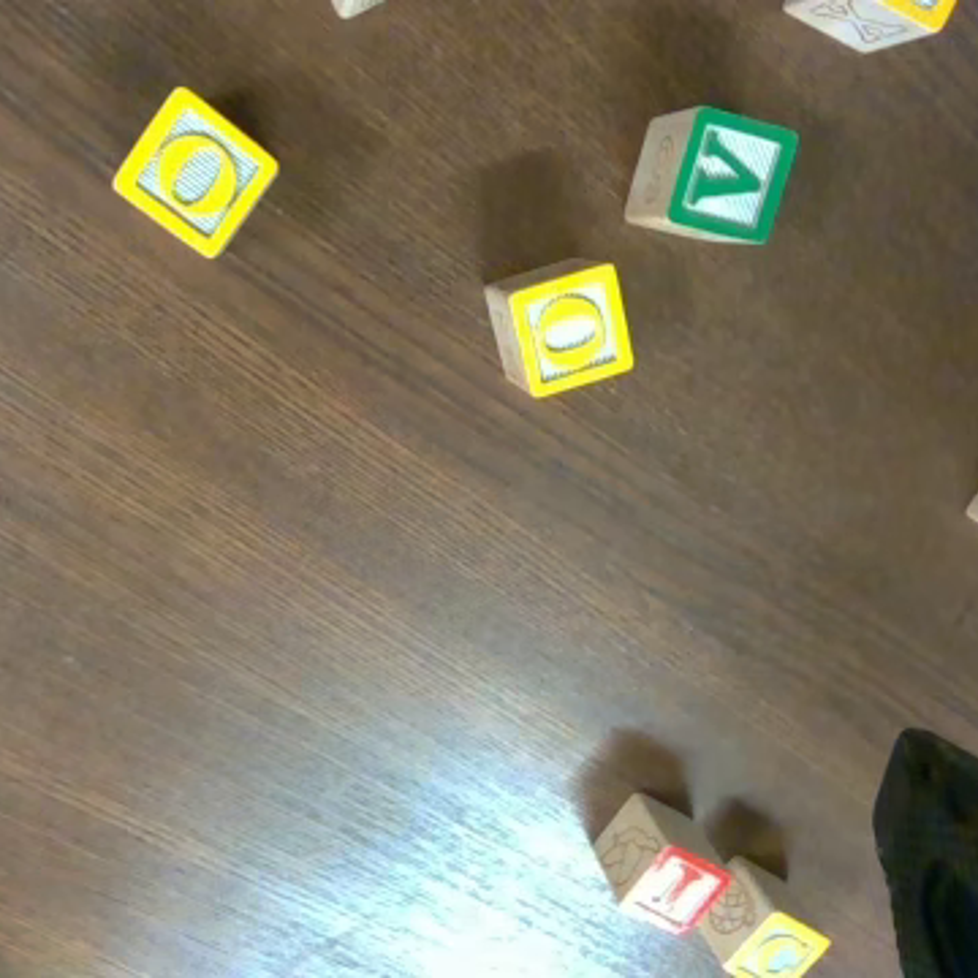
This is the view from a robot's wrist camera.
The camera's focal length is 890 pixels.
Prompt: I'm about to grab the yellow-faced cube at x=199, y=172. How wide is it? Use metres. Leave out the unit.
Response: 0.031

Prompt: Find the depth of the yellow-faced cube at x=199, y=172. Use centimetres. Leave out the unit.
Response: 21.8

